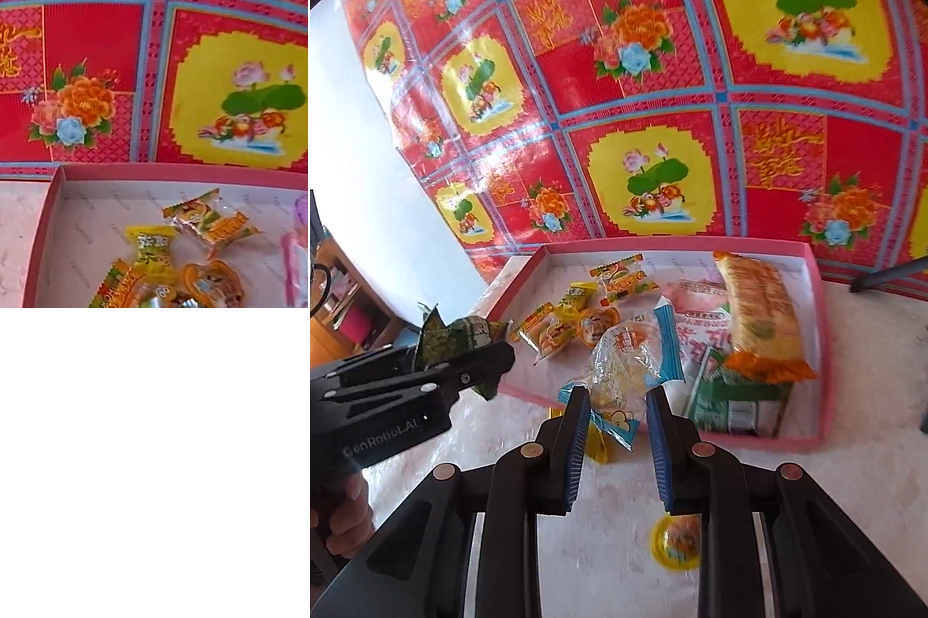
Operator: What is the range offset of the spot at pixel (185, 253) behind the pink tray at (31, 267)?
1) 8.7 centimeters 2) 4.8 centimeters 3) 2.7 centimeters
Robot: 2
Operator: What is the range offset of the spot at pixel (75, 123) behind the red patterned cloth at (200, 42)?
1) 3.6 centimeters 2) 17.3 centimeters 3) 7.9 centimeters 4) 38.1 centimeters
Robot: 1
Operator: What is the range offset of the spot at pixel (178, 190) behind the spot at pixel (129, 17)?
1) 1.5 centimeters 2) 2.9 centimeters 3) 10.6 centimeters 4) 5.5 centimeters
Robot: 4
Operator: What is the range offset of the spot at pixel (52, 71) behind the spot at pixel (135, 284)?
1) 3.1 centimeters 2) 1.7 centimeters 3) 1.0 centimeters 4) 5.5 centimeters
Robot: 4
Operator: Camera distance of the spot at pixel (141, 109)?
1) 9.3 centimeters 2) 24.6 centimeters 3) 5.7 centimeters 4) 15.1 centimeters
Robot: 2
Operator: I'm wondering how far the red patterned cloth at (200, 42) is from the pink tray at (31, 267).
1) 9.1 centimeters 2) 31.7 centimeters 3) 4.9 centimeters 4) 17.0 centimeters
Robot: 4
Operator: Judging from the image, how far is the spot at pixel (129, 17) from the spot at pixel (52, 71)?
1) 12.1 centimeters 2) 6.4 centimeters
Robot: 2
